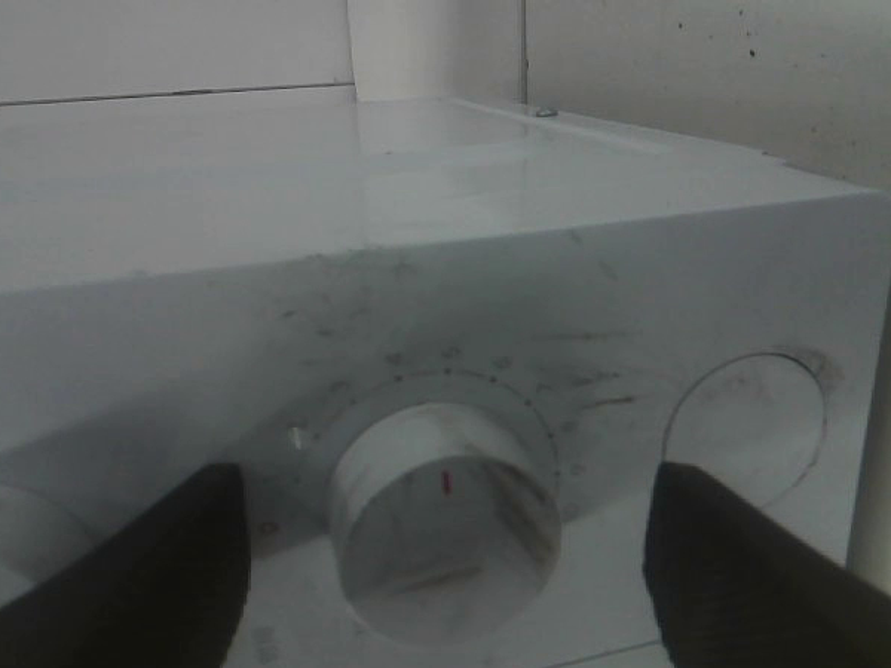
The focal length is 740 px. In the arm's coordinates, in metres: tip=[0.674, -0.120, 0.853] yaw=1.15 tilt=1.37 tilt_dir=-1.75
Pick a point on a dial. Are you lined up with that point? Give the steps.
Dial: at (444, 523)
Where the gripper would land if lowered straight down: (442, 521)
Error right in the picture ≈ 0.003 m
Error up in the picture ≈ 0.003 m
Picture right, in the arm's axes = (cos(yaw), sin(yaw)) = (cos(1.15), sin(1.15)) = (0.408, 0.913)
Picture up, in the arm's axes = (-sin(yaw), cos(yaw)) = (-0.913, 0.408)
Move = error right * picture right + error up * picture up = 0.003 * (0.408, 0.913) + 0.003 * (-0.913, 0.408) = (-0.002, 0.004) m
Target = tip + move = (0.674, -0.120) + (-0.002, 0.004) = (0.672, -0.116) m
Distance to move = sqrt((-0.002)^2 + 0.004^2) = 0.004 m
Lined up (within 0.02 m)? 0.004 < 0.02, so yes
